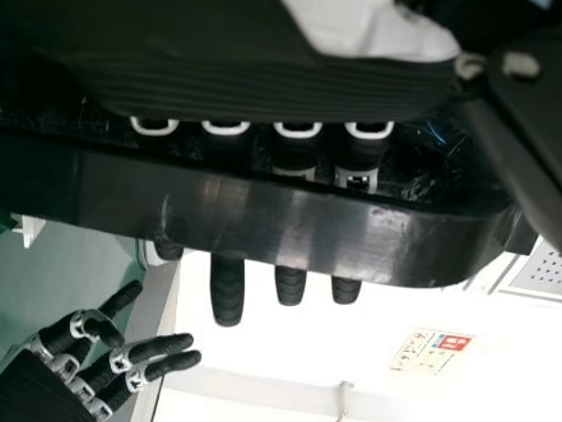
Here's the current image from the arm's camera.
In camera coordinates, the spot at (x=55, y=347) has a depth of 25 centimeters.
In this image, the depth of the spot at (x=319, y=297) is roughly 92 centimeters.
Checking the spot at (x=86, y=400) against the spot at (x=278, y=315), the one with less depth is the spot at (x=86, y=400).
